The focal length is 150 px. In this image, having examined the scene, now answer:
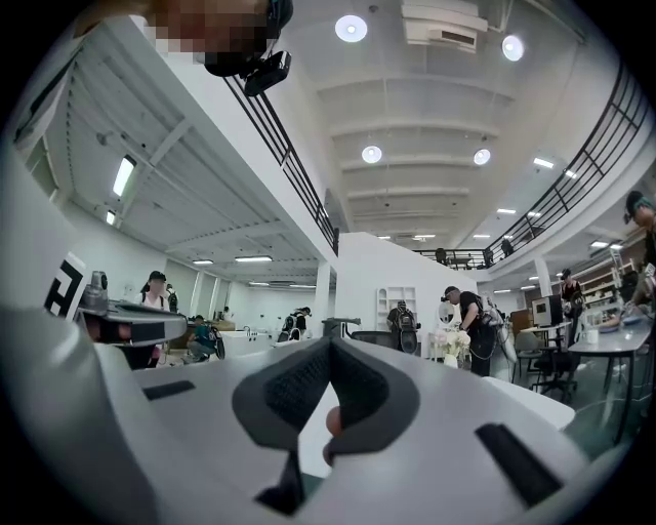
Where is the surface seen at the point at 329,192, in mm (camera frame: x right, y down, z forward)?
(-33, -2499, 5285)

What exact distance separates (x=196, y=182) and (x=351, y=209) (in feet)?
23.040

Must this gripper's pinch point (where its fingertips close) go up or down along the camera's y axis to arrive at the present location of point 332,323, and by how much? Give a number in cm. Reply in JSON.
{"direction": "down", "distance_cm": 114.2}

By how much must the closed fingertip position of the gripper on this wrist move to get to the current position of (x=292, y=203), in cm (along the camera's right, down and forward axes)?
(-55.1, -91.5, 206.9)

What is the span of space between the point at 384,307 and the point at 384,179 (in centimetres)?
523.9

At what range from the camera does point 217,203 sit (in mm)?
2231

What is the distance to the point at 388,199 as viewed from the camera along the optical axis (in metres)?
6.846

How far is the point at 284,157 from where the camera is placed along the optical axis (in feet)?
7.262

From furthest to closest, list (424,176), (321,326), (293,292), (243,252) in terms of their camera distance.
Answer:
(293,292), (424,176), (243,252), (321,326)

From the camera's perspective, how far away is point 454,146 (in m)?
3.870

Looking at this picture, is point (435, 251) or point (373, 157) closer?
point (373, 157)

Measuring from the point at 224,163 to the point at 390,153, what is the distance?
18.265 ft

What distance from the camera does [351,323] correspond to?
115.49 inches

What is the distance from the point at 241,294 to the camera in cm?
754.2

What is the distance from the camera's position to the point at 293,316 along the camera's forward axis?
3839 millimetres

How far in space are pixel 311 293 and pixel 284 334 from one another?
373.4cm

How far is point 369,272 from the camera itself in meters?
4.400

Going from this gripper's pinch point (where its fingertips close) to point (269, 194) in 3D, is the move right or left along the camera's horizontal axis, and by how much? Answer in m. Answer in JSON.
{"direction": "left", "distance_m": 0.732}

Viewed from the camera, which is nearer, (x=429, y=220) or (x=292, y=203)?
(x=292, y=203)

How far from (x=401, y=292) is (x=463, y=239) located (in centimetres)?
675.0

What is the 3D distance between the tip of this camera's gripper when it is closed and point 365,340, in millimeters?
1628

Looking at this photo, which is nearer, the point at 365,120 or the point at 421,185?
the point at 365,120

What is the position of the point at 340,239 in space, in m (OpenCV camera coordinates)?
(0.346, -0.748, 5.123)

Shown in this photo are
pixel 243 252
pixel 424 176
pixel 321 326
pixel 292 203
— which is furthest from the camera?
pixel 424 176

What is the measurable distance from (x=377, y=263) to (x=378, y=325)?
69.24 inches

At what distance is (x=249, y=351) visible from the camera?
4.222 metres

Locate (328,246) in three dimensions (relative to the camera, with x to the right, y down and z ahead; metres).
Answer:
(-0.049, -0.389, 3.936)
